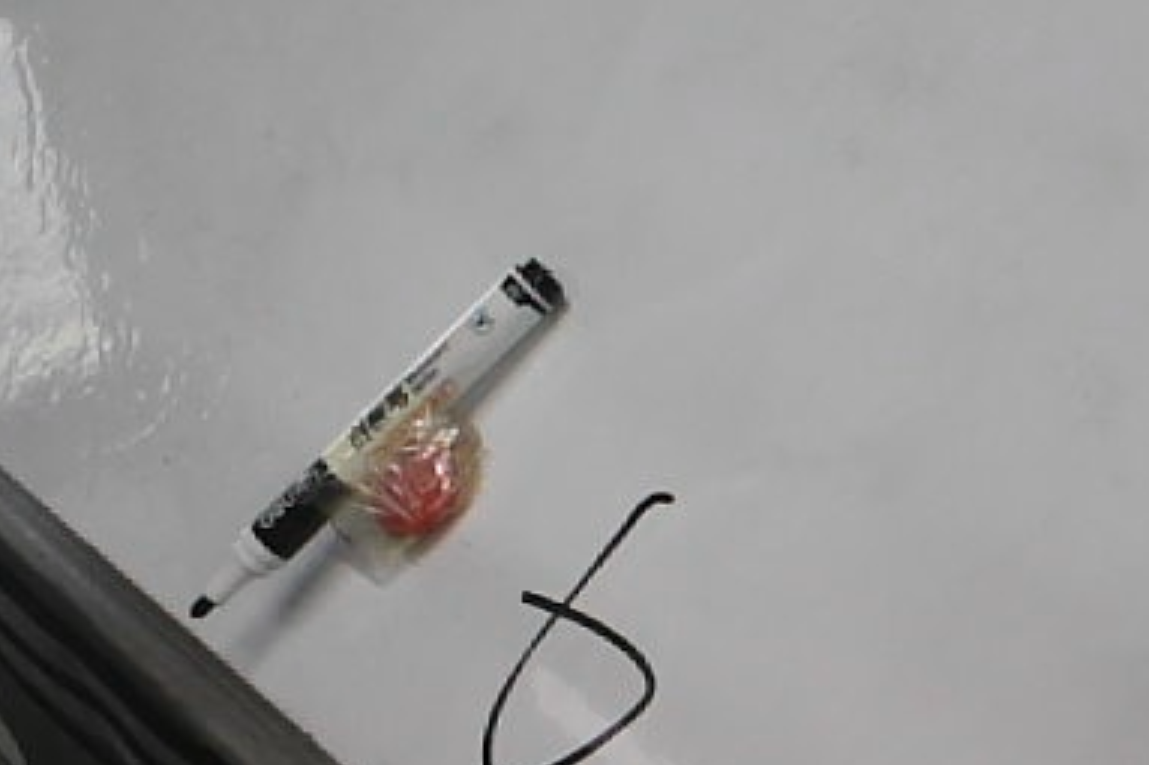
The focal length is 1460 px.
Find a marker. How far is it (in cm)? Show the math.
Location: (526, 301)
Opposite edges: (195, 617), (551, 273)
Size in pixels = √((551 - 195)² + (617 - 273)²) = 495 px
True size ≈ 14.0 cm
Depth = focal length · true size / size in pixels = 1460 · 14.0 / 495 = 41.3 cm
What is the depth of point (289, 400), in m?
0.463
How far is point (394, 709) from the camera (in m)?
0.398
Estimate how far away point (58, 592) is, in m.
0.491
